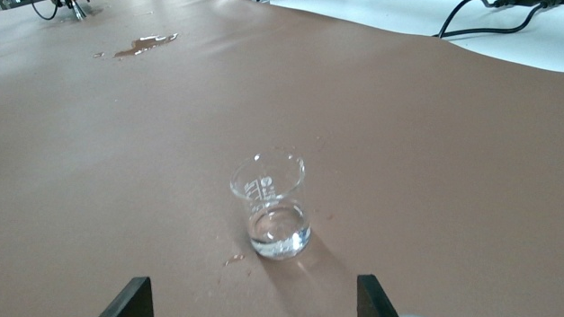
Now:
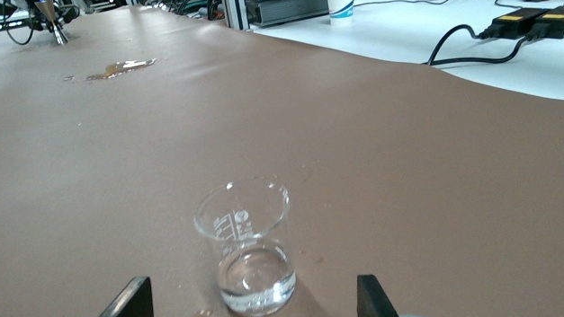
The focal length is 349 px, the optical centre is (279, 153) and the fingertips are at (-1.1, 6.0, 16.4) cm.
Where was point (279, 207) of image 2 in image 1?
[297, 174]
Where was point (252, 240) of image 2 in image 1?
[275, 200]
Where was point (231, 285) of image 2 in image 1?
[259, 235]
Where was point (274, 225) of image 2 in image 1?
[293, 189]
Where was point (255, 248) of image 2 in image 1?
[277, 207]
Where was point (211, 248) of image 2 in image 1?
[243, 206]
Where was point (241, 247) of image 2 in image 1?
[266, 206]
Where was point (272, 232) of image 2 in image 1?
[291, 194]
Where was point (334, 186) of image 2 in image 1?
[344, 155]
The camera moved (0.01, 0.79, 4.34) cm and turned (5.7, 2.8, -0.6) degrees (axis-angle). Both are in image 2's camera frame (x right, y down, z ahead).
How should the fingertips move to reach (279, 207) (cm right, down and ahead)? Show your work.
Same point in image 1: (297, 174)
Lens distortion: small
Corrected for the turn = (297, 174) rotated by (-5.7, -2.8, 0.6) degrees = (280, 209)
Shift in y = 209 - 207 = 2 px, too small to triangulate
Estimated depth ≈ 26.0 cm
Right of the camera = (x - centre x) · depth / focal length = (279 - 279) · 26.0 / 349 = 0.0 cm
Down from the camera = (y - centre y) · depth / focal length = (207 - 153) · 26.0 / 349 = 4.0 cm
Offset = (right, down, depth) - fingertips = (0.0, 4.0, 26.0) - (-1.1, 6.0, 16.4) = (1.1, -2.0, 9.6) cm
Between the fingers? no
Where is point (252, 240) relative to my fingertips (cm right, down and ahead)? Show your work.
Same point in image 1: (275, 200)
Lens distortion: small
Corrected for the turn = (275, 200) rotated by (-5.7, -2.8, 0.6) degrees = (257, 236)
Shift in x = 257 - 252 = 5 px, too small to triangulate
Estimated depth ≈ 22.0 cm
Right of the camera = (x - centre x) · depth / focal length = (252 - 279) · 22.0 / 349 = -1.7 cm
Down from the camera = (y - centre y) · depth / focal length = (240 - 153) · 22.0 / 349 = 5.5 cm
Offset = (right, down, depth) - fingertips = (-1.7, 5.5, 22.0) - (-1.1, 6.0, 16.4) = (-0.6, -0.5, 5.6) cm
Between the fingers? no
